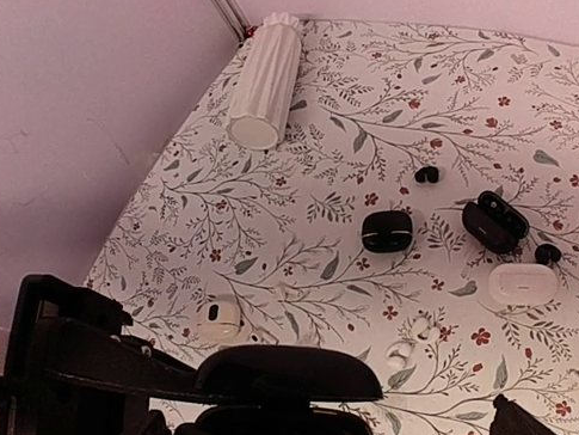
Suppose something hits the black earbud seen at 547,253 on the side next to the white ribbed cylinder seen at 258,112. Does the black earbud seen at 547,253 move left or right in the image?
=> right
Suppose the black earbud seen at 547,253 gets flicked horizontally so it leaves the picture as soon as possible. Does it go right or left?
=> right
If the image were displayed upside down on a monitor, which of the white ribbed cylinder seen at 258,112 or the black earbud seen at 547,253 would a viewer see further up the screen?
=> the black earbud
